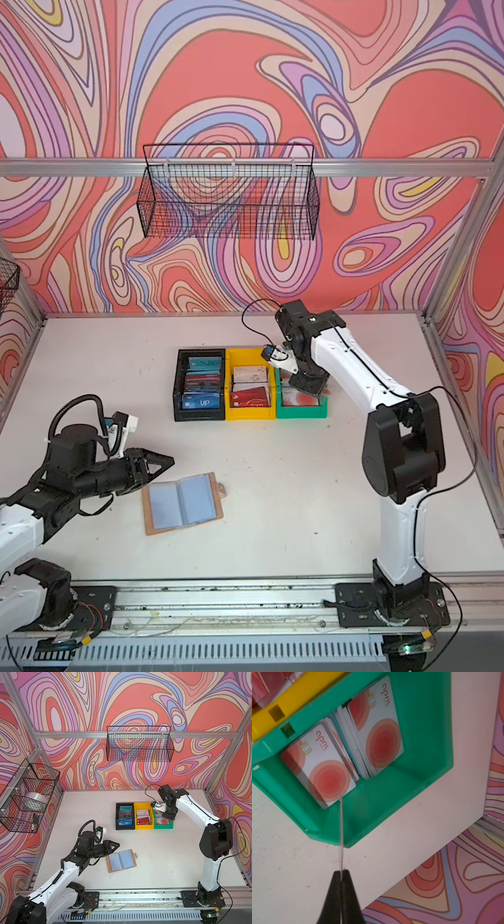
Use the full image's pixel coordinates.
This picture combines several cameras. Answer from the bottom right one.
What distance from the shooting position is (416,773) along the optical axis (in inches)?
6.96

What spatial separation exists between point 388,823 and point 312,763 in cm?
18.9

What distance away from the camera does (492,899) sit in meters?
0.417

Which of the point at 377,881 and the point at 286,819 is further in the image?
the point at 377,881

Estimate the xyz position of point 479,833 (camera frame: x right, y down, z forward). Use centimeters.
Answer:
(30.2, 10.3, 53.5)

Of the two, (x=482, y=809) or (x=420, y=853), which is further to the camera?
(x=482, y=809)

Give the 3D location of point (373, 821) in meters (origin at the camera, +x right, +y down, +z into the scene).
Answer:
(-0.006, 0.023, 0.150)

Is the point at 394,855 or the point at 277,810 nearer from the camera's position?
the point at 277,810

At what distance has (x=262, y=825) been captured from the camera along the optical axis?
0.512 ft

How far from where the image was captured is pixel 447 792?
346 millimetres

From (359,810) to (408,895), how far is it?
1.298 feet

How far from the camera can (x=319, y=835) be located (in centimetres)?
15.4

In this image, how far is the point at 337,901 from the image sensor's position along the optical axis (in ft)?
0.209

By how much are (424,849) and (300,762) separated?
1.225 feet

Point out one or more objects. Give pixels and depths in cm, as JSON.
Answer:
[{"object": "green bin", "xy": [365, 811], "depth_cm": 16.0}]

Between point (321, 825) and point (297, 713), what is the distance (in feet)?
0.391

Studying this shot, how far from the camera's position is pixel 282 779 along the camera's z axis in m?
0.117

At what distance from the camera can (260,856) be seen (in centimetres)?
17.1
